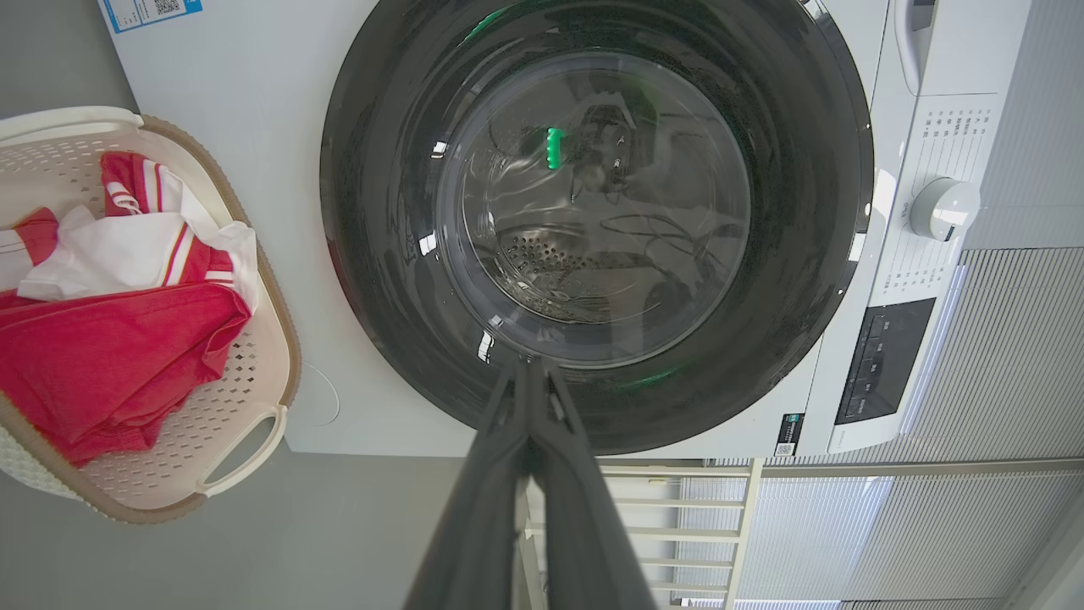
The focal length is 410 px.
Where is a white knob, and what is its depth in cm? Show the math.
Location: (946, 204)
Edge pixels: (915, 199), (974, 218)
Size in the image = sqrt((974 - 915)^2 + (218 - 199)^2) = 62 px
Physical size ≈ 4.7 cm
Depth = focal length * physical size / size in the image = 410 * 4.7 / 62 = 31.1 cm
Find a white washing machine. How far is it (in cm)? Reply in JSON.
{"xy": [593, 183], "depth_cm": 37.9}
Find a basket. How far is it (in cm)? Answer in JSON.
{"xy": [145, 485], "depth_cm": 31.2}
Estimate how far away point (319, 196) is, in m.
0.359
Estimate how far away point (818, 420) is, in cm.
42.1
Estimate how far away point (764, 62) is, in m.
0.292
